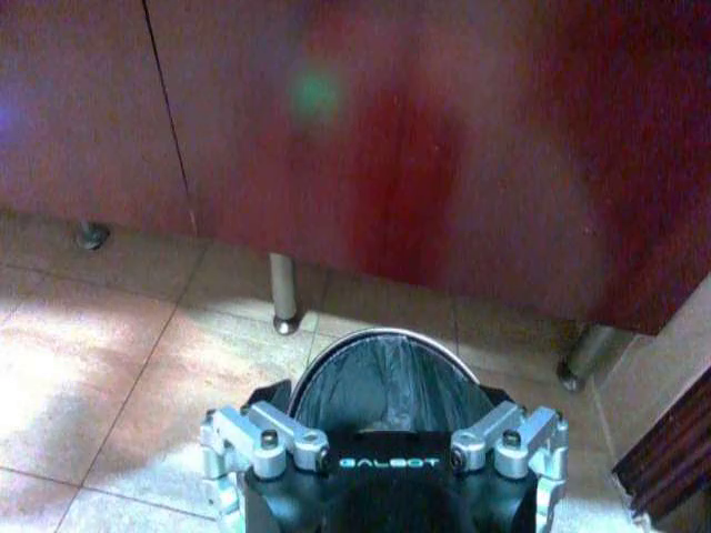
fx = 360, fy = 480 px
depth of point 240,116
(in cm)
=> 48.5 cm
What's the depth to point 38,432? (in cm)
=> 61.1 cm
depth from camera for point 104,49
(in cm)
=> 46.2 cm
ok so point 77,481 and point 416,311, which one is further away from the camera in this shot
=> Point 416,311
